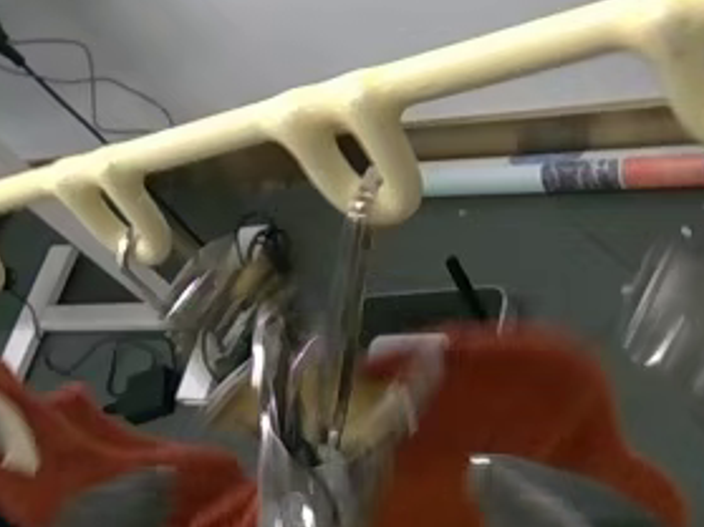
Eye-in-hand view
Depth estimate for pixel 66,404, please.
23 cm.
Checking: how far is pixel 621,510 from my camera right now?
9 cm.
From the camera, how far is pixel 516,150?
133 cm.
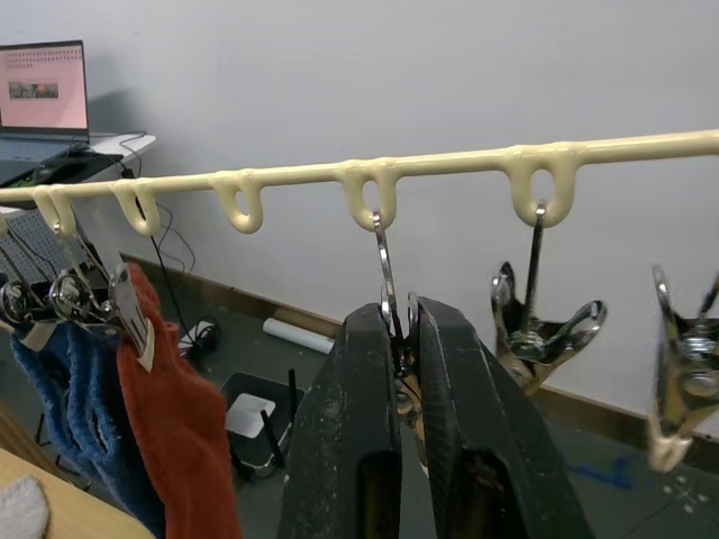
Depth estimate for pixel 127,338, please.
18 cm.
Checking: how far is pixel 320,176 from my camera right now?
11 cm.
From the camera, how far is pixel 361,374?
7 cm.
